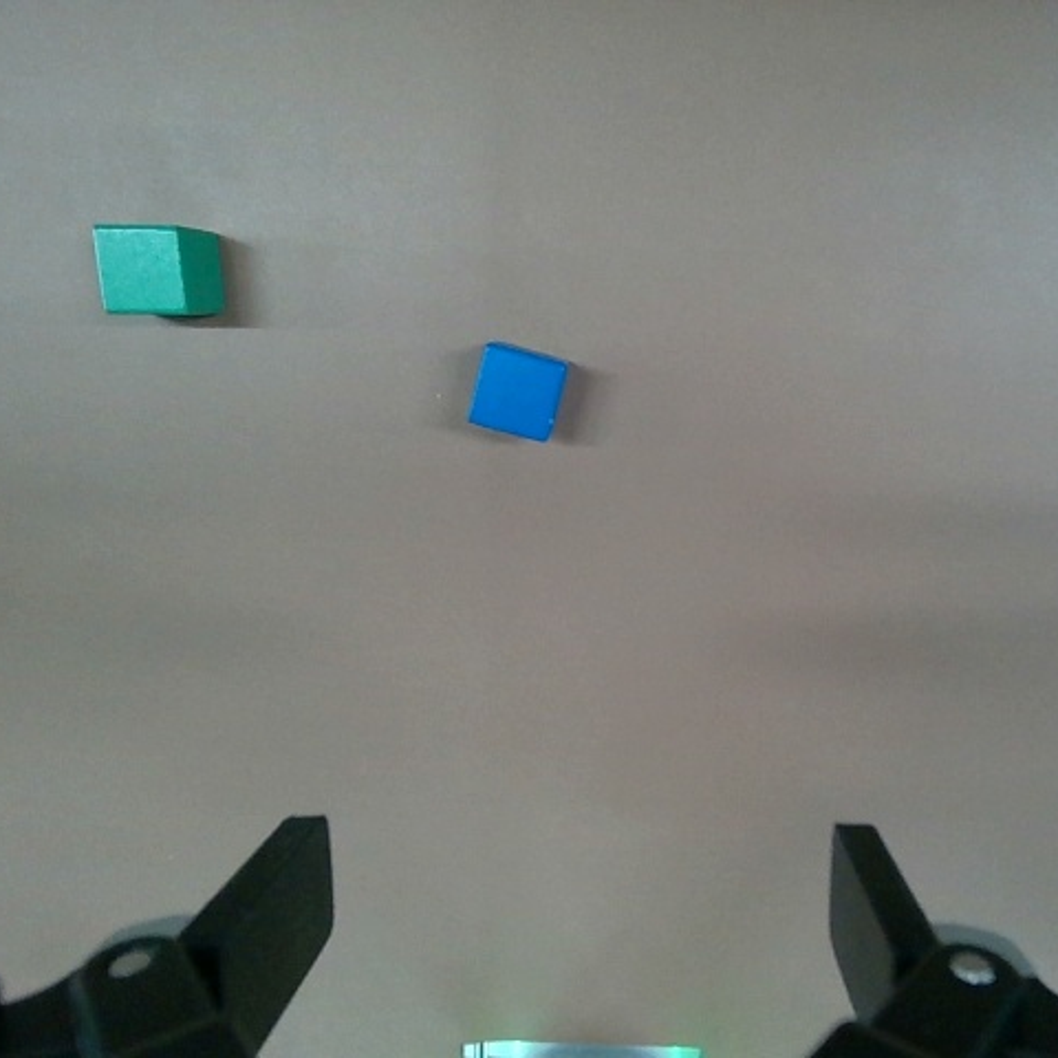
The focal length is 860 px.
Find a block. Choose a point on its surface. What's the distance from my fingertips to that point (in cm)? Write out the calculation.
Where the fingertips would meet: pixel (590, 843), depth ≈ 16.4 cm
Block: pixel (159, 270), depth ≈ 48.4 cm
Ahead = object depth - fingertip depth = 48.4 - 16.4 = 32.0 cm
Right of the fingertips ≈ -26.8 cm
Down from the fingertips ≈ -21.0 cm
Total distance = √(ahead² + right² + down²) = √(32.0² + (-26.8)² + (-21.0)²) = 46.7 cm
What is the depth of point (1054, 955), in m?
0.66
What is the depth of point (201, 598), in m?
0.58
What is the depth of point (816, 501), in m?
0.58
